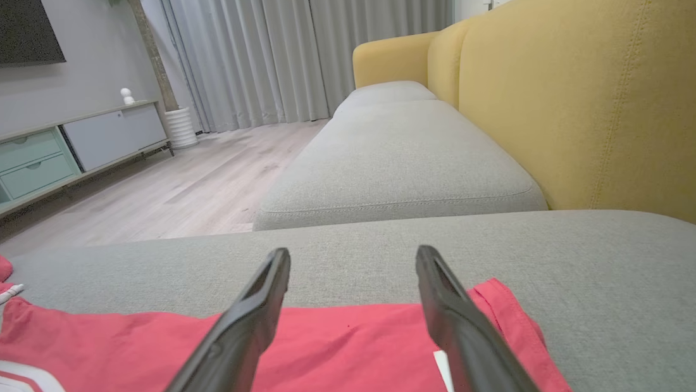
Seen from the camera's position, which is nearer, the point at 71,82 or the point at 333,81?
the point at 71,82

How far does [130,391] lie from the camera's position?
7.03 inches

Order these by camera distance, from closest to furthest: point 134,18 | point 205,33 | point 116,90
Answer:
point 116,90, point 134,18, point 205,33

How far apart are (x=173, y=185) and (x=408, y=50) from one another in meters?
1.987

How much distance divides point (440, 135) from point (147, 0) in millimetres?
3802

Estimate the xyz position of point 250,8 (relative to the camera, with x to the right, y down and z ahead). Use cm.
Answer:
(-100.6, -191.8, 339.6)

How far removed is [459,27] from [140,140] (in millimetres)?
2451

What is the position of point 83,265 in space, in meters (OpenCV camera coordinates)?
(-0.359, 0.093, 0.407)

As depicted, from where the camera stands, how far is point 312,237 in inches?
15.28

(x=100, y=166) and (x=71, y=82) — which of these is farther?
(x=71, y=82)

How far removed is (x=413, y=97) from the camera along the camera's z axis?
1625 mm

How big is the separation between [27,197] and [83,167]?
1.312 feet

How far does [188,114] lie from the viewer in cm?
320.7

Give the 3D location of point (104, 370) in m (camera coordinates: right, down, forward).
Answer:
(-0.165, 0.117, 0.193)

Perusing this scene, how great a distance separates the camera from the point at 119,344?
0.211m

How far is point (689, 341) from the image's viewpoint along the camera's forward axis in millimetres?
186

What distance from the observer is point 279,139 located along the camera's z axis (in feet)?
9.646

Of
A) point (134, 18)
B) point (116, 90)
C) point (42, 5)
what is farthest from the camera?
point (134, 18)

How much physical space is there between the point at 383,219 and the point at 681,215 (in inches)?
17.67

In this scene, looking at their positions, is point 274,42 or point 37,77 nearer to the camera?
point 37,77

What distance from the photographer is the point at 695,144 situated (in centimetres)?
40.7

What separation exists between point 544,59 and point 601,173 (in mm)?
259

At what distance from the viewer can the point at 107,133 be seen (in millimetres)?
2267
